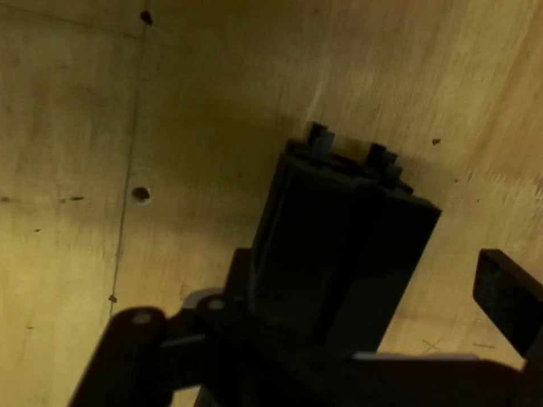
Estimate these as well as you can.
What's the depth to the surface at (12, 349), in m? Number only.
0.263

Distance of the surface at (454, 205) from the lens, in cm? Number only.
24.5

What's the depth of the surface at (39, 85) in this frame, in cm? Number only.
21.0

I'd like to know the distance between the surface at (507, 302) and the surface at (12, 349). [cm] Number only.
27.7

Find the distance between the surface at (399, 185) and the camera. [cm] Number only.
21.6

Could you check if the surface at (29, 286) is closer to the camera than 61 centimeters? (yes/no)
Yes

